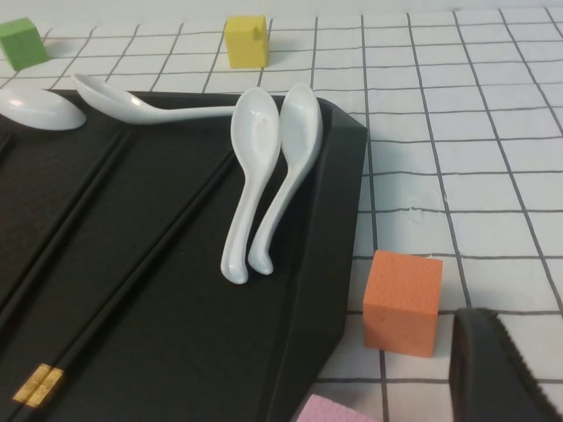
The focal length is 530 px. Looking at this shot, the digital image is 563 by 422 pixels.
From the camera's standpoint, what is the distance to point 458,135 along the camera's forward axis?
42.8cm

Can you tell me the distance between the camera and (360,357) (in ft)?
0.313

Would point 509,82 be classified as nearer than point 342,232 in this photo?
No

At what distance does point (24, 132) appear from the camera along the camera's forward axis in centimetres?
48.8

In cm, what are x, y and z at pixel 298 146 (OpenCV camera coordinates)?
(1.2, -4.6, 38.1)

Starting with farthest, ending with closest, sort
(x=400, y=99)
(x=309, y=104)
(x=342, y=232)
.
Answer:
(x=400, y=99), (x=309, y=104), (x=342, y=232)

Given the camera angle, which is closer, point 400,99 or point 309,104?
point 309,104

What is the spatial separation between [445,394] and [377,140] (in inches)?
9.13

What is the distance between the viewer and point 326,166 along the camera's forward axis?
0.362 m

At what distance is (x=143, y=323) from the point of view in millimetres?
308

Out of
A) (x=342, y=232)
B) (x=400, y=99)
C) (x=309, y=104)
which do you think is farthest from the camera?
(x=400, y=99)

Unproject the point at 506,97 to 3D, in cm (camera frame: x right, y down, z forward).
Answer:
(19.9, -10.1, 46.1)

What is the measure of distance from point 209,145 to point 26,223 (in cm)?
14.4

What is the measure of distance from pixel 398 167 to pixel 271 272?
0.488 feet

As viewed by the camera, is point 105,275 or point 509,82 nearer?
point 105,275

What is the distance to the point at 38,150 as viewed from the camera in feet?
1.520

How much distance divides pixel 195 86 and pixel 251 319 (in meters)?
0.298

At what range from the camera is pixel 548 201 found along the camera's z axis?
358 millimetres

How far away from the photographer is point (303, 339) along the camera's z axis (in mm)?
261

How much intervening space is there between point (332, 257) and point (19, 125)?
342mm

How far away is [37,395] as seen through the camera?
0.277 m

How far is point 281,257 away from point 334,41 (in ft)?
1.112

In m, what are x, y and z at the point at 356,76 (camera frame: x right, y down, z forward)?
(0.073, -0.132, 0.520)
